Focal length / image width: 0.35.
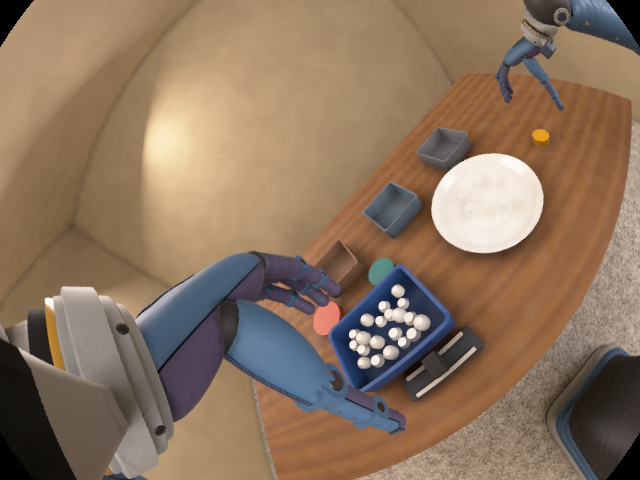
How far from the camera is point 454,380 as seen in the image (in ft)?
0.929

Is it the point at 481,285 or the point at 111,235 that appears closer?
the point at 481,285

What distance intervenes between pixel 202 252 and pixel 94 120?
63.23 inches

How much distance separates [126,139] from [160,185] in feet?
1.772

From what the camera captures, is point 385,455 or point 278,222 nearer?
point 385,455

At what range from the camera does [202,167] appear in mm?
1627

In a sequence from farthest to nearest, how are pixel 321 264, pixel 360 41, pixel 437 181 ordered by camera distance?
1. pixel 360 41
2. pixel 321 264
3. pixel 437 181

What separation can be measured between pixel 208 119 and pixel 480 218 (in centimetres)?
185.9

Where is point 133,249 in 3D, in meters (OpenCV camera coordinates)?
(-1.858, 0.095, 1.703)

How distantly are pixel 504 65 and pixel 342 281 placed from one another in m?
0.636

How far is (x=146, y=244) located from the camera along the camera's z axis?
1.737 meters

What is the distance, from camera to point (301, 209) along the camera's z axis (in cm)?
210.6

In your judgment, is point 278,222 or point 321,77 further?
point 278,222

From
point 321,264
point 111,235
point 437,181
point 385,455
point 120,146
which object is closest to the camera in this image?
point 385,455

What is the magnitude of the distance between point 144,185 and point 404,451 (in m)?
2.252

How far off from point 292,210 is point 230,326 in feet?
6.702

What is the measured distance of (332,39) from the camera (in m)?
1.383

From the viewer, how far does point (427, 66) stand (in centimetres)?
169.3

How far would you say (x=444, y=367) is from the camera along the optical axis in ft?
0.872

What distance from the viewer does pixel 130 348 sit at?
3.9cm

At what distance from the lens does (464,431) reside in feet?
1.991

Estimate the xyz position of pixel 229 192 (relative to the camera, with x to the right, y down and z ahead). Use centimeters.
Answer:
(-78.2, -41.0, 180.9)

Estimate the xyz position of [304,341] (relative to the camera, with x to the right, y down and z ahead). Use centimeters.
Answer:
(-0.7, 4.3, 9.0)
